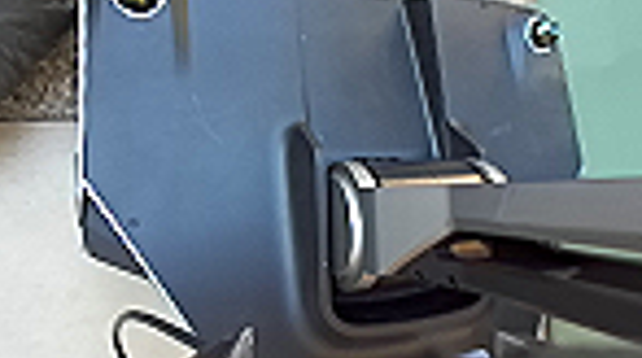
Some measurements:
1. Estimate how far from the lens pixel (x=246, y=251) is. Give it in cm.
~40.1 centimeters.
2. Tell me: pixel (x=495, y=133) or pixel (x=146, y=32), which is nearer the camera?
Pixel (x=146, y=32).
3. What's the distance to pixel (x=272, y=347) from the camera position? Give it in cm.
~39.6 centimeters.
